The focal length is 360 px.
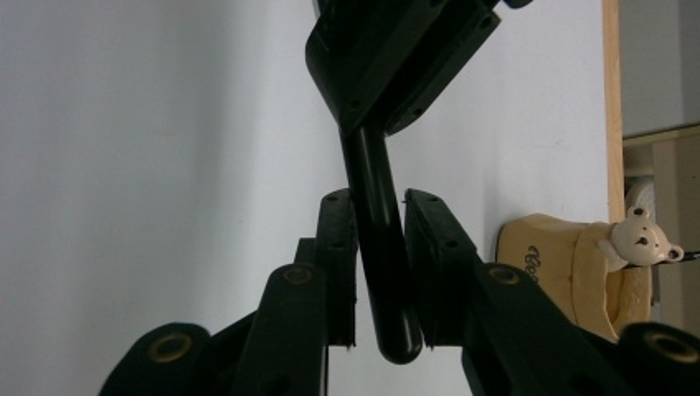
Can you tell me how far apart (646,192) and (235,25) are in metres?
2.037

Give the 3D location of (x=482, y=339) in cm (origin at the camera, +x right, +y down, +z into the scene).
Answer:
(2.3, 2.4, 6.1)

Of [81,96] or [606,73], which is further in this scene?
[606,73]

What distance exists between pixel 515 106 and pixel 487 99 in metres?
0.038

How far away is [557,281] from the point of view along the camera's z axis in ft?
0.767

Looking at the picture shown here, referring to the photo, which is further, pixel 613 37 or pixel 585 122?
pixel 613 37

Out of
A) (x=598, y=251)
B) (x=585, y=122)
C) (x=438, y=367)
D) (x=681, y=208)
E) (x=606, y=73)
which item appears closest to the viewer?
(x=598, y=251)

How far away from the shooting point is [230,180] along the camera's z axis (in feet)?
0.581

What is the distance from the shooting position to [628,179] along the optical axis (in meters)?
1.749

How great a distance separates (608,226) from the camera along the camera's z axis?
0.224 m

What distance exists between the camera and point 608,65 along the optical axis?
0.457 meters

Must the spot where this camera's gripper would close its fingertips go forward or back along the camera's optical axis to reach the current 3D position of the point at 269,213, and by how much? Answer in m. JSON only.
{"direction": "forward", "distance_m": 0.074}

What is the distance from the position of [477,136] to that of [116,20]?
0.239m

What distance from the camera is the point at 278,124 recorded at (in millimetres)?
193

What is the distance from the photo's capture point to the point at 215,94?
0.579ft

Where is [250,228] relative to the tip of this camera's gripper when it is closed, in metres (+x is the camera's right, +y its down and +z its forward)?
(-0.059, 0.009, 0.068)

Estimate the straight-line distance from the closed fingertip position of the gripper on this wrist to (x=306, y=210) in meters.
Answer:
0.092

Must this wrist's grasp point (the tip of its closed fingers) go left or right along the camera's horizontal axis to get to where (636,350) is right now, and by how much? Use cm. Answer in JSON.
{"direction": "right", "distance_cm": 3.4}

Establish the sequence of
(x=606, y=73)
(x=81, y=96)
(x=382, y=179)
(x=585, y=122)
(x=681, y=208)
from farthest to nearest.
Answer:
1. (x=681, y=208)
2. (x=606, y=73)
3. (x=585, y=122)
4. (x=81, y=96)
5. (x=382, y=179)

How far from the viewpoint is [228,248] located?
17.4cm

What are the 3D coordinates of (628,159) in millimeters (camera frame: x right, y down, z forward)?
(1131, -156, 1441)

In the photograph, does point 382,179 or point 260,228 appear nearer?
point 382,179

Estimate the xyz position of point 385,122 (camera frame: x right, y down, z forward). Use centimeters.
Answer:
(1.0, -2.1, 10.0)

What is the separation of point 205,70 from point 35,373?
14.3cm

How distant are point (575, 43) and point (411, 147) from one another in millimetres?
270

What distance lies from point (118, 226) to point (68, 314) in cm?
3.7

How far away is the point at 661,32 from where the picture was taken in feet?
3.854
